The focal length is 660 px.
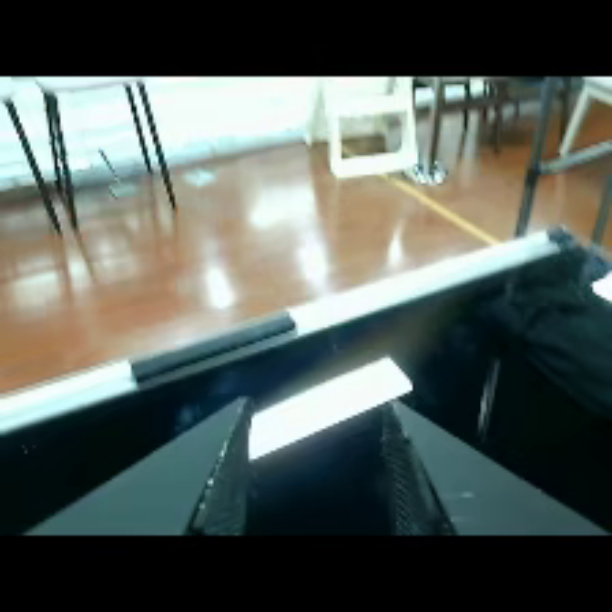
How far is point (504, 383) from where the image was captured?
1169 mm

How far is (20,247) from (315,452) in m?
2.003

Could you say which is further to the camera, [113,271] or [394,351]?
[113,271]

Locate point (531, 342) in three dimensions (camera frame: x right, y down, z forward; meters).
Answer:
(0.394, 0.045, 1.087)

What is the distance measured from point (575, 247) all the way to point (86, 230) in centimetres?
196.4

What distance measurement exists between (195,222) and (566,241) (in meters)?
1.706

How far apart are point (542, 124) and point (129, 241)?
5.510 feet

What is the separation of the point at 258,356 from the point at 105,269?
153.4cm

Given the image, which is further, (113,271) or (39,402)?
(113,271)

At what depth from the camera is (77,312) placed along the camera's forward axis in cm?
220.6

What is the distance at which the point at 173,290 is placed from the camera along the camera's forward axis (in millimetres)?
2317

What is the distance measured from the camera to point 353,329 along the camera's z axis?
1.133 metres

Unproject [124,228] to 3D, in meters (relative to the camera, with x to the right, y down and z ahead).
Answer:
(-0.704, -0.366, 2.713)

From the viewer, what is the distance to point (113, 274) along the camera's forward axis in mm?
2408

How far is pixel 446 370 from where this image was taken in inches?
49.37

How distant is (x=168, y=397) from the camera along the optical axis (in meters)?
1.001

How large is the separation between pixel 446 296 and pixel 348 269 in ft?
4.040

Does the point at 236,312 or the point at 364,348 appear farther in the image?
the point at 236,312

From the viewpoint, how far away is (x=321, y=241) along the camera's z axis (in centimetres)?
262.4

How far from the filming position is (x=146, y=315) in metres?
2.193

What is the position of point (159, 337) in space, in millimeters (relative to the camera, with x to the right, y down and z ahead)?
(-429, 68, 2091)
